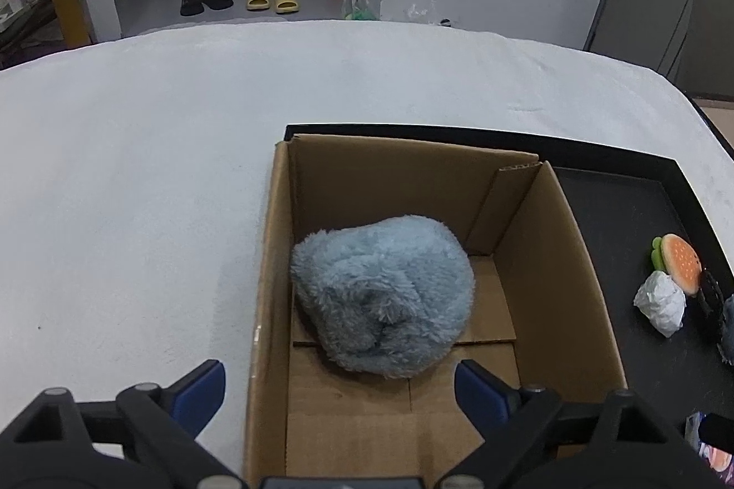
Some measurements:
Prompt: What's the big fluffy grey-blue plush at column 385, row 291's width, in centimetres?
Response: around 8.1 cm

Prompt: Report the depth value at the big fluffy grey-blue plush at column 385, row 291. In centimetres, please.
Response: around 17.7 cm

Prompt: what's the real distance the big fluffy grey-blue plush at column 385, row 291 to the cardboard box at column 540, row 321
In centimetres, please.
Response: around 10.3 cm

